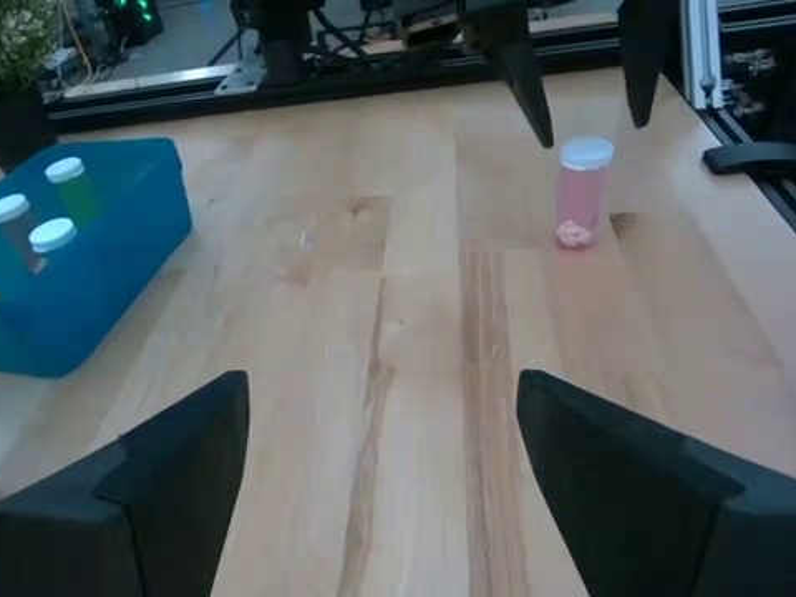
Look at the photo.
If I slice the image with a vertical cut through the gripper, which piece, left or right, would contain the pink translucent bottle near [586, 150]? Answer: right
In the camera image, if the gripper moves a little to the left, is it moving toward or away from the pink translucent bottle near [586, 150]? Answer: away from
